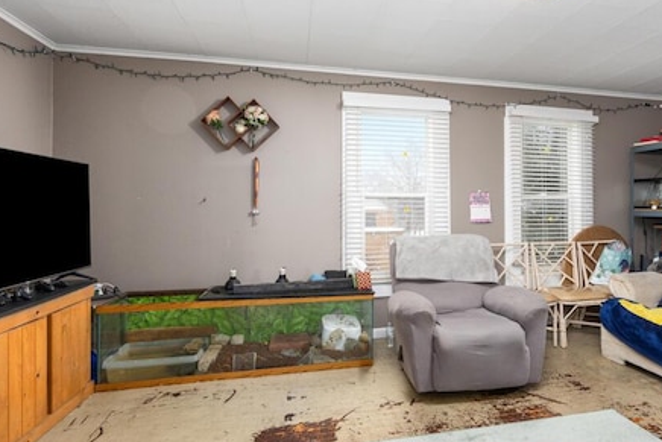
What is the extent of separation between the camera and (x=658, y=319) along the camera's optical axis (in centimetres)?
247

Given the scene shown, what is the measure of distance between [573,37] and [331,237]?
8.25 ft

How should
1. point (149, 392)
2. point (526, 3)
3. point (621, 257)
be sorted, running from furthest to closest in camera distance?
point (621, 257) > point (149, 392) > point (526, 3)

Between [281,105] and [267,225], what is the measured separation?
1062 mm

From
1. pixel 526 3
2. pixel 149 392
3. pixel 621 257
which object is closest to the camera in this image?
pixel 526 3

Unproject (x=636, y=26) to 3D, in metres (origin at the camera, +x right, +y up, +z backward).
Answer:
(2.13, 1.36, -2.60)

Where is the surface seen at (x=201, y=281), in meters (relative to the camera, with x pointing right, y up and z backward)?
(-1.07, -0.52, -3.67)

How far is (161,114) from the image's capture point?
364cm

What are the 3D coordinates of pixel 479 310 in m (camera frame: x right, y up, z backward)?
(1.13, -0.68, -2.96)

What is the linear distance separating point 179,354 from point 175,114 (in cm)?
193

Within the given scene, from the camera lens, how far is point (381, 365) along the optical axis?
316 cm

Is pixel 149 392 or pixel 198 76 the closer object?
pixel 149 392

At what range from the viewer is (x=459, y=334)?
2447 millimetres

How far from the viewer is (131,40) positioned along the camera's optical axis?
3.39 metres

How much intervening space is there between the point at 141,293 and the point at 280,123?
1805 mm

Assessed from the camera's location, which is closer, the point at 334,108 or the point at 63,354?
the point at 63,354

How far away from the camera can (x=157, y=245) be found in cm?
364

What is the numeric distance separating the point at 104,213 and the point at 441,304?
9.15ft

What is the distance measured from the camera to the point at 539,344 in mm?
2495

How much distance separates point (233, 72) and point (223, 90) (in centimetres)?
18

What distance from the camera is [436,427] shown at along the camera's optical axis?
219cm

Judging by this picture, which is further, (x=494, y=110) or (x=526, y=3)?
(x=494, y=110)

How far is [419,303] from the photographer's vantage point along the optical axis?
259 cm
